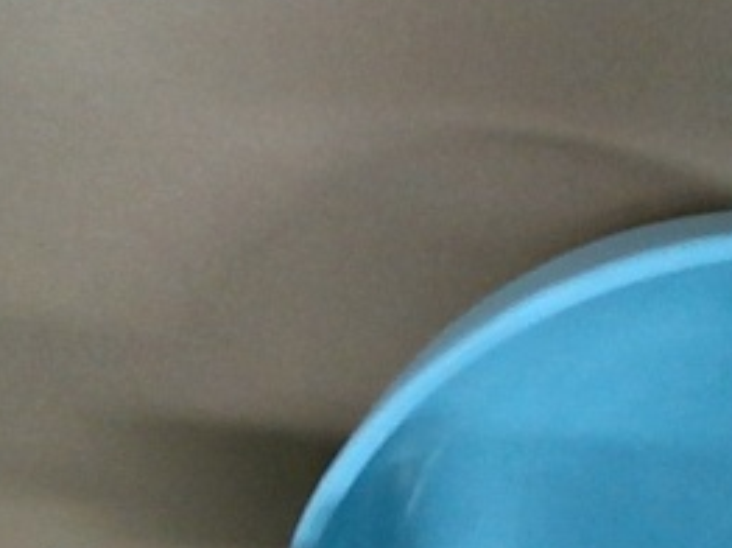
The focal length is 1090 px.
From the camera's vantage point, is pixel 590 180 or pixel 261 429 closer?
pixel 590 180

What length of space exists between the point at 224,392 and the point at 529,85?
0.077m

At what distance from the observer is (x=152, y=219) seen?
188 millimetres

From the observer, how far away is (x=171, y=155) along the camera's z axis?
0.183m

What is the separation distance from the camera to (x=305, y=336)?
192 millimetres

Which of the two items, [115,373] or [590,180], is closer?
[590,180]

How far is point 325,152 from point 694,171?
0.061 meters

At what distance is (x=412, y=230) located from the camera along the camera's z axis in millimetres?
184

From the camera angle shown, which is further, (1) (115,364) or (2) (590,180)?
(1) (115,364)

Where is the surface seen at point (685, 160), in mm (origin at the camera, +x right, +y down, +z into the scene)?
(52, -18, 175)

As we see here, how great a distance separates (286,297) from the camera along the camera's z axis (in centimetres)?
19.0

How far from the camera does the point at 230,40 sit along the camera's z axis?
17.6cm

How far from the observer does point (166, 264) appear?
0.190m

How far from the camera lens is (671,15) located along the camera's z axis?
0.549 feet

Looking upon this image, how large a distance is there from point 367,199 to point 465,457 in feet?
0.160

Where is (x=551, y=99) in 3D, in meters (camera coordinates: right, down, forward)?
(0.030, -0.028, 0.174)

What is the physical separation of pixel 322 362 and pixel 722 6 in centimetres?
8.9

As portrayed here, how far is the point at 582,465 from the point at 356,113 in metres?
0.074

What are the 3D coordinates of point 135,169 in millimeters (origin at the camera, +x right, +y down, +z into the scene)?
(-39, -18, 185)

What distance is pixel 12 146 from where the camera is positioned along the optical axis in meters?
0.185

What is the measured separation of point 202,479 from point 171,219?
5.1cm
